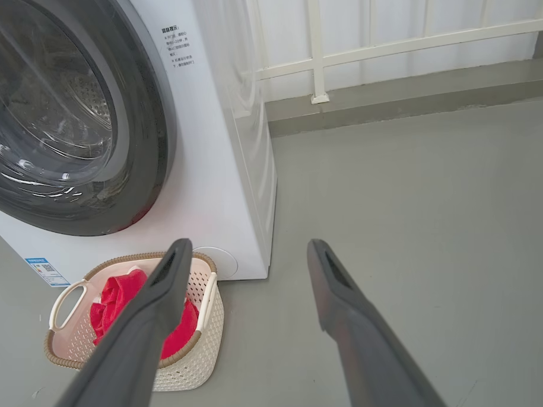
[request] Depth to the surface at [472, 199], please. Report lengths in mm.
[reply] 747 mm
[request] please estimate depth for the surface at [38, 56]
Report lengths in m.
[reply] 0.389 m
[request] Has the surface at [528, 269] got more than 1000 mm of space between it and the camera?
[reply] no
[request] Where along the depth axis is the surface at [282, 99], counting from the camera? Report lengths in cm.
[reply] 137.2 cm
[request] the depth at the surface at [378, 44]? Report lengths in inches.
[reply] 46.7 in
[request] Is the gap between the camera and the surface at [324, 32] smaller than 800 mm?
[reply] no
